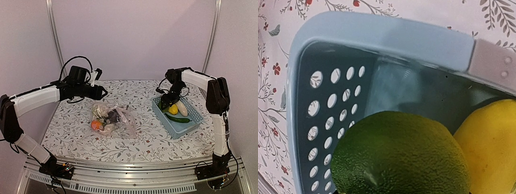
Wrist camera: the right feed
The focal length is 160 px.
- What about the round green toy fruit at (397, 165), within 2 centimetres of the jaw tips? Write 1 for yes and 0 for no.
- 0
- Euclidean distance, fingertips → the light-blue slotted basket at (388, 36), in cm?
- ~8.8 centimetres
